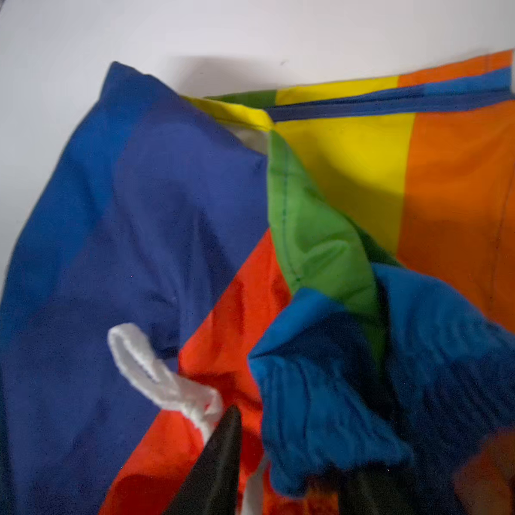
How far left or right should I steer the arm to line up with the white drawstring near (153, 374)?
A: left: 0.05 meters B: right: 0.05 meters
A
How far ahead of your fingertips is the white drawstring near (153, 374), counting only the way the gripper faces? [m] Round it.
0.02 meters
